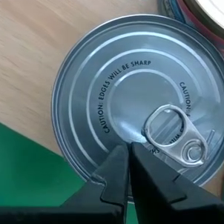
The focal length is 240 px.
Estimate the camera's range to the silver-lidded can at x=118, y=95. (Unit: cm) about 11.1 centimeters
Which one is farther, camera-wise: the spot at x=82, y=109 or the spot at x=21, y=150? the spot at x=21, y=150
The spot at x=99, y=10 is less than 7 centimeters from camera, true? True or false? false
distance from camera to the spot at x=118, y=105? (Unit: cm) about 11.1 centimeters
is the spot at x=81, y=0 further away than 6 centimeters from cam
True or false? true
What is the distance between the camera and the spot at x=23, y=83? (Unit: cm) about 13.3 centimeters
Work out how far the spot at x=29, y=69 is from the camera's viewpoint. (Unit: cm) about 13.4 centimeters
Distance from the silver-lidded can at x=118, y=95 to the spot at x=118, y=105? (Unit: cm) about 0.5 centimeters
